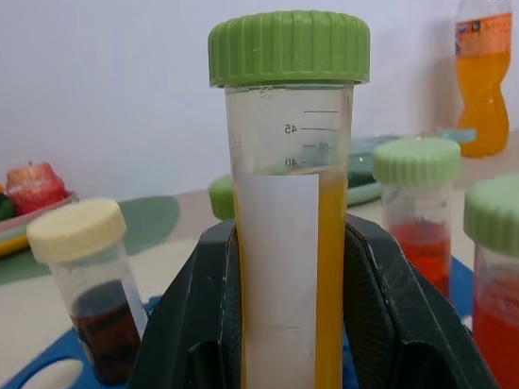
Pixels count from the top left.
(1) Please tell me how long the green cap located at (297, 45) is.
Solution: 32 millimeters
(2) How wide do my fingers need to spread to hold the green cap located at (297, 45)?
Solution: 12 millimeters
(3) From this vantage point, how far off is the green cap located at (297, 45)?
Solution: 65 millimeters
